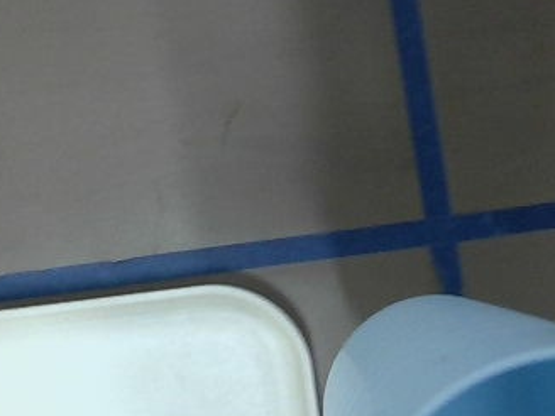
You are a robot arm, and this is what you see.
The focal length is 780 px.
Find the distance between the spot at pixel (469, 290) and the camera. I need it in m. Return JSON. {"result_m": 0.287}
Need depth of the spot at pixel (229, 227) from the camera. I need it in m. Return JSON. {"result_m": 0.285}
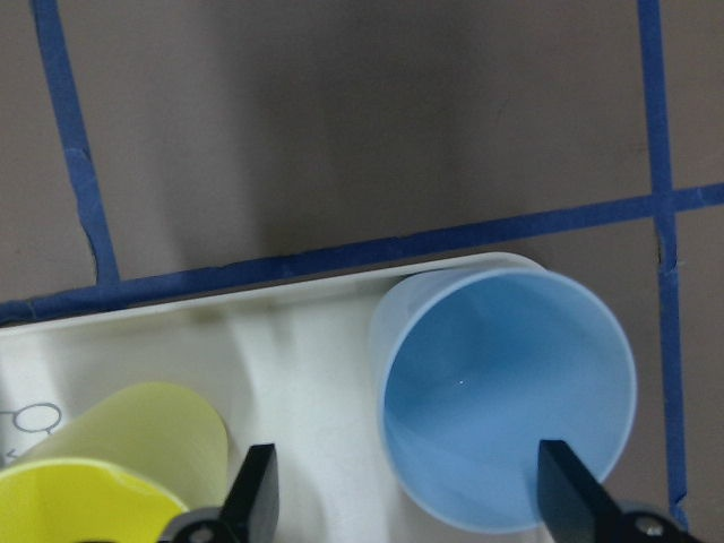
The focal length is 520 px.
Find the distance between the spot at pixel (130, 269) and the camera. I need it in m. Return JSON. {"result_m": 0.211}
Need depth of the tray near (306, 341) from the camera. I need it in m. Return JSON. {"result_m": 0.221}
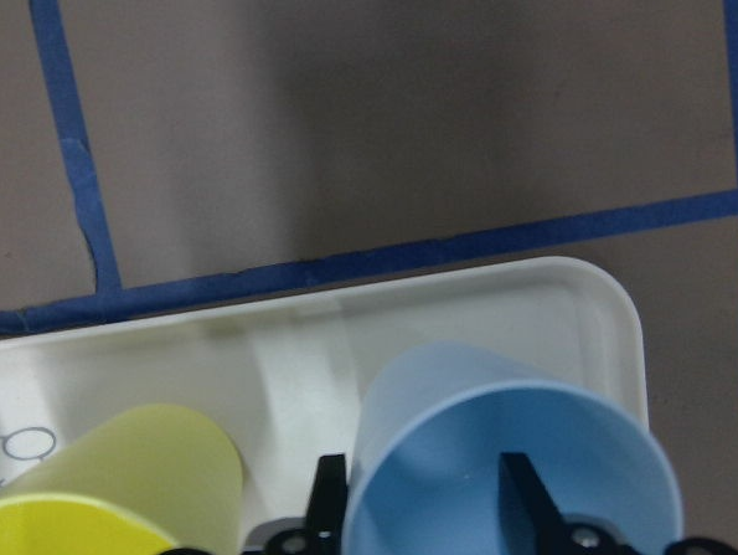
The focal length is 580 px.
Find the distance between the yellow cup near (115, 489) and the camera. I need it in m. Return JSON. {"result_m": 0.137}
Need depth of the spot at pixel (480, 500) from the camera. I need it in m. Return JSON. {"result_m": 0.178}
